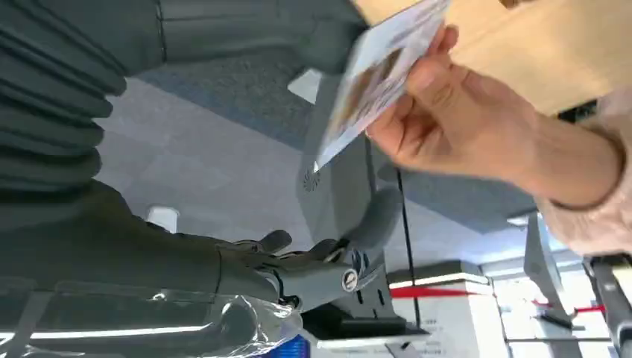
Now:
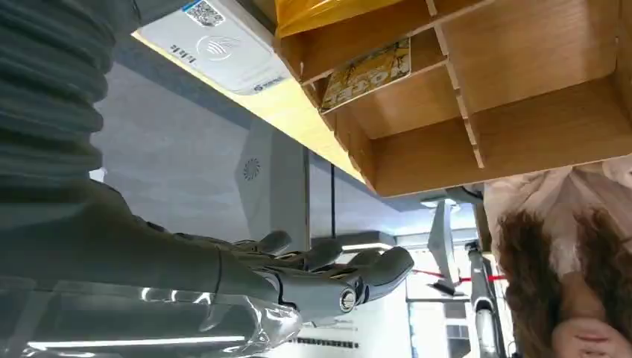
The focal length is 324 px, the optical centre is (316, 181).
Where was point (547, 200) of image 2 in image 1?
out of view
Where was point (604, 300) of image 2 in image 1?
out of view
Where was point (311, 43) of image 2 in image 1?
out of view
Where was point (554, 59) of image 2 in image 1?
out of view
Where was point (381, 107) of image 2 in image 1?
out of view
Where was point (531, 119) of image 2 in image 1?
out of view
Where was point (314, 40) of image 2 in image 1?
out of view
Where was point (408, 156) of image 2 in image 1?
out of view
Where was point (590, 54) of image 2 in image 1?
out of view
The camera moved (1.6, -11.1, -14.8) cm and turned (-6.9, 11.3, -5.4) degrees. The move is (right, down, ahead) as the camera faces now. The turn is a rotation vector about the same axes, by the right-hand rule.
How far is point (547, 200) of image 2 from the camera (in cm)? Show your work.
In image 1: out of view, so can't triangulate
Estimated depth ≈ 76.9 cm
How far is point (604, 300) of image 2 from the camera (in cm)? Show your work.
In image 1: out of view, so can't triangulate
Estimated depth ≈ 65.7 cm
